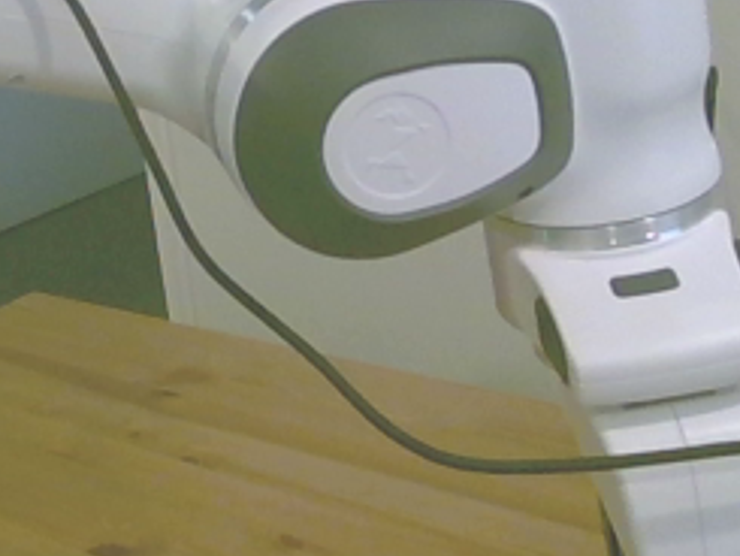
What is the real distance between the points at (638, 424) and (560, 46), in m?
0.121
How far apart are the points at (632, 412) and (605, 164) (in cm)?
8.1
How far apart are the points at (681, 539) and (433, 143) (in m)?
0.146
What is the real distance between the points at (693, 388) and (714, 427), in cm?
1.5
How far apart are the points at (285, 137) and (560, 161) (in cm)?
9.1
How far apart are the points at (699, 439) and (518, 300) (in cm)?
8.0
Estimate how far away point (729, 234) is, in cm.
40.3
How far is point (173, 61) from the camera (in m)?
0.475
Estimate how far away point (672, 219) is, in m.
0.399
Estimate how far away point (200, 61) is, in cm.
43.9
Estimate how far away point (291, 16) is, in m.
0.373
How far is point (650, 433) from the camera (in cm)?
37.2
